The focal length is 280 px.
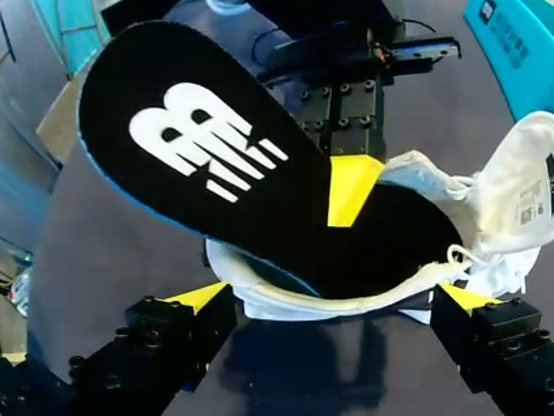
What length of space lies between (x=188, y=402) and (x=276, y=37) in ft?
1.548

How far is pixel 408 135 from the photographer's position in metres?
0.278

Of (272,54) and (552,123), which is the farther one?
(272,54)

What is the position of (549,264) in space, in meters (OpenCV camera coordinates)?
(0.308, 0.077, 0.197)

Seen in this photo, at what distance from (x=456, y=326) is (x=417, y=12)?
0.585m

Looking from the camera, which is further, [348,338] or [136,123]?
[348,338]

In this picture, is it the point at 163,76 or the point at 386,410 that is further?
the point at 386,410

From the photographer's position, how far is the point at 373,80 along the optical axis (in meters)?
0.126

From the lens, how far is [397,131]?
0.282 metres

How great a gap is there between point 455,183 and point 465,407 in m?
0.217

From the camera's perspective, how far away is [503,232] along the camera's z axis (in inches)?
4.73

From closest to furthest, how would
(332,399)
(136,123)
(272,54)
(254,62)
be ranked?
(136,123)
(272,54)
(332,399)
(254,62)

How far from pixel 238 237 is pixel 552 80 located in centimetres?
40.2

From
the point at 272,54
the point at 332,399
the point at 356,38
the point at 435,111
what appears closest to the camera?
the point at 356,38

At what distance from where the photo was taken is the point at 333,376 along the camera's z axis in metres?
0.195

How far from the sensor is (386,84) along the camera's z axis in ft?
0.453

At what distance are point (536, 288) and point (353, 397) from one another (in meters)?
0.228

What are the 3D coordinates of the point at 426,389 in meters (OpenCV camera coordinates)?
(0.120, 0.165, 0.178)

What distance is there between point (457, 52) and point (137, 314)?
179mm

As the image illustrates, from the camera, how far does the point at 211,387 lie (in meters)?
0.199

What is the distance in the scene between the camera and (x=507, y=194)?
0.395 feet

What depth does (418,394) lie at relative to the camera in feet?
0.582

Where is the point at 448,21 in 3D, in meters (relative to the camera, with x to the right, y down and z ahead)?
(0.333, -0.385, 0.386)
